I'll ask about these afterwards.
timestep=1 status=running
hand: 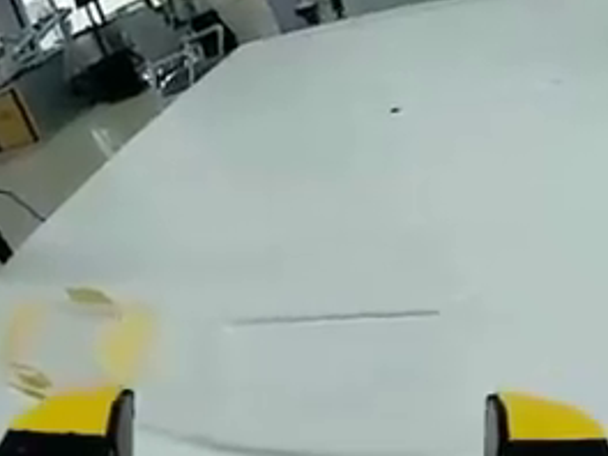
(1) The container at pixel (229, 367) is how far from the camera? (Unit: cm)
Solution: Depth: 32.8 centimeters.
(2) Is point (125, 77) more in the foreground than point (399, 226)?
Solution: no
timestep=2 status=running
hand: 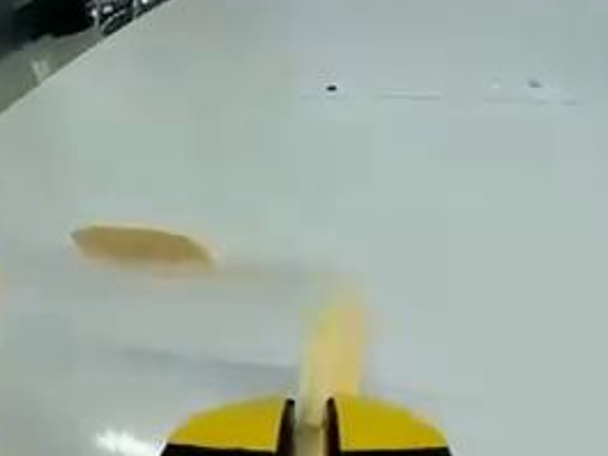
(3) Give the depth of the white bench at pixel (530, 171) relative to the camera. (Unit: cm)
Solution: Looks like 33.8 centimeters.
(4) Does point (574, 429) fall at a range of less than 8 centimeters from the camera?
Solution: no
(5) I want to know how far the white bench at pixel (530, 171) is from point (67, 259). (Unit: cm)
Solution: About 35.4 centimeters, straight-line.
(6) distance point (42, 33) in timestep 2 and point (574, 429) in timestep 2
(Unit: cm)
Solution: Somewhere around 481.2 centimeters.
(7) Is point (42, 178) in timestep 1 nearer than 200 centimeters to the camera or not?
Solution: no
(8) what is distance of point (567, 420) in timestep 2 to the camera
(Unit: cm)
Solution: Around 19.1 centimeters.
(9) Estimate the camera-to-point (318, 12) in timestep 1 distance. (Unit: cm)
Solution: 393.7 centimeters.
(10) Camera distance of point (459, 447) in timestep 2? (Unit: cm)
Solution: Roughly 19.5 centimeters from the viewpoint.
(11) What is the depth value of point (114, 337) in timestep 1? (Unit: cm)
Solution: About 39.1 centimeters from the camera.
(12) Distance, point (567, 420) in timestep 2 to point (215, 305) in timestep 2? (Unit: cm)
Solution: Around 19.9 centimeters.
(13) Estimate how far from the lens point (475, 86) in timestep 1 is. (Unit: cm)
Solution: Point (475, 86) in timestep 1 sits about 57.2 centimeters away.
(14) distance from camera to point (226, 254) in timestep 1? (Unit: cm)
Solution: Maybe 44.7 centimeters.
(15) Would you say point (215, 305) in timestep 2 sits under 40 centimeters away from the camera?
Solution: yes
